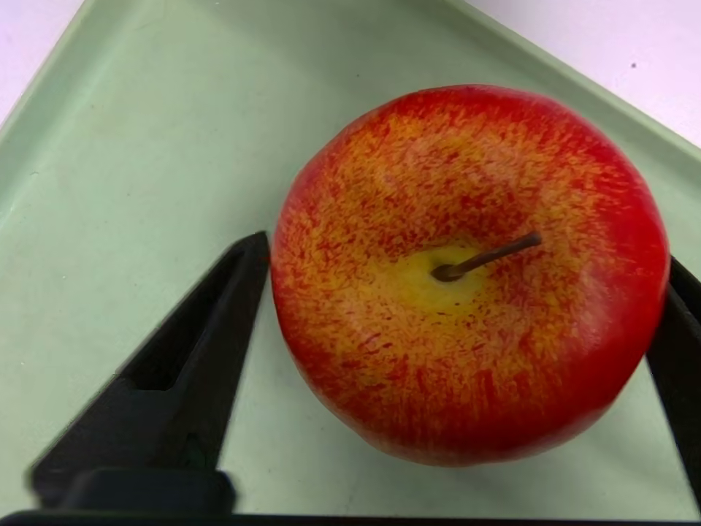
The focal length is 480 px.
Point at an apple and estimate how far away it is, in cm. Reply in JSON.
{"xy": [468, 270], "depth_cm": 7.9}
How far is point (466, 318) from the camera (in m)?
0.083
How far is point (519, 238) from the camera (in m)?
0.078
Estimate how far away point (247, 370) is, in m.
0.153
